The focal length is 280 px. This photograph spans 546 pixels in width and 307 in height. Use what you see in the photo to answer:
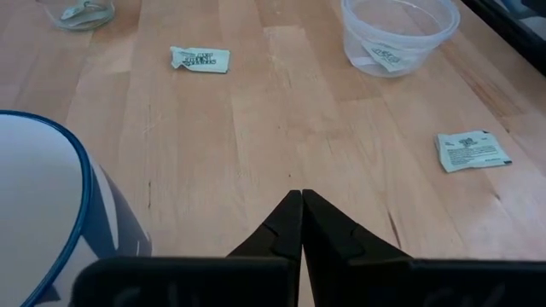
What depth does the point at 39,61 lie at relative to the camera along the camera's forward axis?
0.896 ft

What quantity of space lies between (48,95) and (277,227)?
0.280m

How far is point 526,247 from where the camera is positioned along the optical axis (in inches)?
7.16

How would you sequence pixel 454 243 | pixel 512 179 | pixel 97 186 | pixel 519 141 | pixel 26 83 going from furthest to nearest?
pixel 26 83 > pixel 519 141 > pixel 512 179 > pixel 454 243 > pixel 97 186

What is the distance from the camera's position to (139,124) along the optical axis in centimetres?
23.2

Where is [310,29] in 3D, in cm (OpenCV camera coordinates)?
(4.1, -14.8, 32.0)

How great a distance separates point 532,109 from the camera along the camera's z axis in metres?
0.257

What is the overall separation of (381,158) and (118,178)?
201mm

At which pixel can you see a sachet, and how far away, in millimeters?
[388,56], 249 millimeters

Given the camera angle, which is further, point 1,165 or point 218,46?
point 218,46

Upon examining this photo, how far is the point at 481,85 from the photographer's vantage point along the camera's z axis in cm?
27.3

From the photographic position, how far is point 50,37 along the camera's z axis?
0.297 m

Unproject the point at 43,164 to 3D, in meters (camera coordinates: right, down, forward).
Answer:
(-0.087, 0.003, 0.102)

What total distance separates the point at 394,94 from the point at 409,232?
0.448 feet

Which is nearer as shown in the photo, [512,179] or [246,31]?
[512,179]

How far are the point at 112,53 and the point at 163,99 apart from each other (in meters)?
0.095

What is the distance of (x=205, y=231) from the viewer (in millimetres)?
181

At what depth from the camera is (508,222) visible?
192 millimetres
